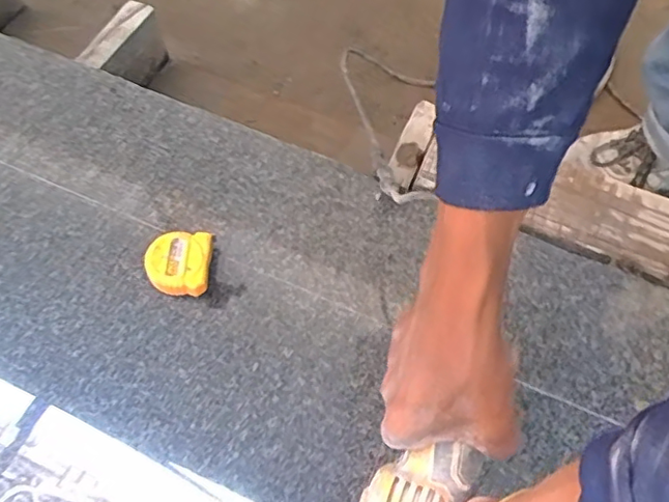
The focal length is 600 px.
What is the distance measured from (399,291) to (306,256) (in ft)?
0.321

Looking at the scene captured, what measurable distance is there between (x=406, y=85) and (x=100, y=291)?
0.555 meters

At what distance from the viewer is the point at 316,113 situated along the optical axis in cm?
84.6

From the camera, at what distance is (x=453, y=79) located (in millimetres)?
295

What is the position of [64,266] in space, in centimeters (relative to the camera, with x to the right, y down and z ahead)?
(-25.5, 1.4, 57.3)

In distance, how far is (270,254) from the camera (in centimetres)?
59.5

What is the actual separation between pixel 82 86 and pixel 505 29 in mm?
548

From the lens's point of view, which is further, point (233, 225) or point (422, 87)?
point (422, 87)

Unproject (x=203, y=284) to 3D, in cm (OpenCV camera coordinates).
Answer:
(-12.0, 3.1, 55.6)

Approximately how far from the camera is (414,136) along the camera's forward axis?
722 mm

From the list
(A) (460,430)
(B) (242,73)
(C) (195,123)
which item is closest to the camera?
(A) (460,430)

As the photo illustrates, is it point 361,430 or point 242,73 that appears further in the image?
point 242,73

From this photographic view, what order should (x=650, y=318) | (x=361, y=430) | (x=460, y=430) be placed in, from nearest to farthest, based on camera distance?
(x=460, y=430) → (x=361, y=430) → (x=650, y=318)

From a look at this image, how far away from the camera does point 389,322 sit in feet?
1.871

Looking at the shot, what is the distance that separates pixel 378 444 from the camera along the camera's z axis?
1.703 ft

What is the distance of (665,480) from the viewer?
0.754 feet

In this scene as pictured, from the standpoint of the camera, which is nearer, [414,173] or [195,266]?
[195,266]

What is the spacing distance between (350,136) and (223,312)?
1.175ft

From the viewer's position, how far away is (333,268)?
23.34 inches

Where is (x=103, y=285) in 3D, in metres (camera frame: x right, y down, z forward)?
(-0.217, 0.033, 0.568)

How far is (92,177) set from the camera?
621 millimetres

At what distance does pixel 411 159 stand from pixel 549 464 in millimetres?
358

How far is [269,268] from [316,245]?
5.3 cm
